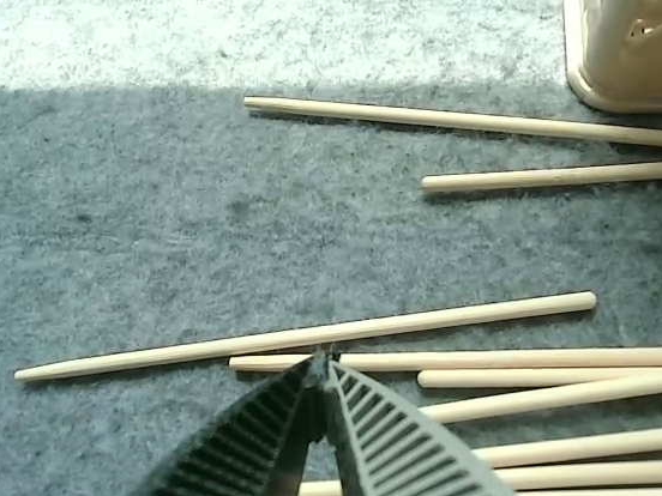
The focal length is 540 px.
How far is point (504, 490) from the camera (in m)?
0.082
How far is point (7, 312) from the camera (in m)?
0.200
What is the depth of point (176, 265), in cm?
19.8
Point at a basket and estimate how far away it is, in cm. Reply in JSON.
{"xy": [651, 54], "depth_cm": 17.6}
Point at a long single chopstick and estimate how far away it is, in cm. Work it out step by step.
Position in the image: (306, 336)
Edge pixels: (14, 374), (594, 299)
Size in the image = sqrt((594 - 14)^2 + (374 - 299)^2) = 585 px
Real size ≈ 19.2 cm
Depth = focal length * real size / size in the image = 540 * 19.2 / 585 = 17.7 cm
